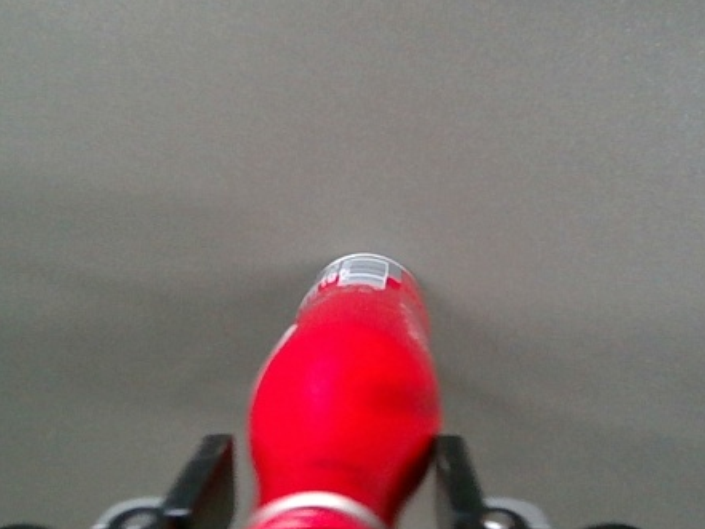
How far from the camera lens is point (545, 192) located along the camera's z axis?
257mm

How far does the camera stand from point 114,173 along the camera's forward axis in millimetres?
259

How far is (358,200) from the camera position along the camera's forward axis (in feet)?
0.851

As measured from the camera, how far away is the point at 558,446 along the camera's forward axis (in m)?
0.278

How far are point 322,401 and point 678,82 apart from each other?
0.687 ft

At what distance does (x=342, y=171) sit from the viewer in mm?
257

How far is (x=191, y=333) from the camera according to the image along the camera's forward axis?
27.2 centimetres

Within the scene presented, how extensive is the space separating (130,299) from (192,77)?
99 millimetres

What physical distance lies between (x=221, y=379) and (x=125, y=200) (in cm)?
8.8

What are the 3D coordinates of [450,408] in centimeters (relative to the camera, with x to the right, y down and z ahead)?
(4.4, 6.4, 27.6)

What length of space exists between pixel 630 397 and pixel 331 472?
0.668 ft

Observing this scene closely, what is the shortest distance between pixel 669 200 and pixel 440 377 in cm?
12.3

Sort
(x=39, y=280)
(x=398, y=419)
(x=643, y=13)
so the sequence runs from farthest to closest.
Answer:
1. (x=39, y=280)
2. (x=643, y=13)
3. (x=398, y=419)

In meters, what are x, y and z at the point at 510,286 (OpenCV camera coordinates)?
(0.068, 0.010, 0.265)

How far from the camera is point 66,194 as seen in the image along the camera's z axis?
0.262m

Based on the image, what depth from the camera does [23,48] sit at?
9.85 inches

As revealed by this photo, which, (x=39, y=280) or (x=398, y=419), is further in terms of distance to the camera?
(x=39, y=280)

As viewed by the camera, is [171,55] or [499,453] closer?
[171,55]

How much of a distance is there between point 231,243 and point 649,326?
7.31 inches

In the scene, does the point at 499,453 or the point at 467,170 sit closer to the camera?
the point at 467,170

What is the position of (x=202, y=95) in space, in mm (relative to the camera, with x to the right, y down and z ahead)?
(-62, -70, 252)

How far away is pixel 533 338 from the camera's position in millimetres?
269

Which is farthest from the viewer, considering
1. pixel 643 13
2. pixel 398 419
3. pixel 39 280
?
pixel 39 280
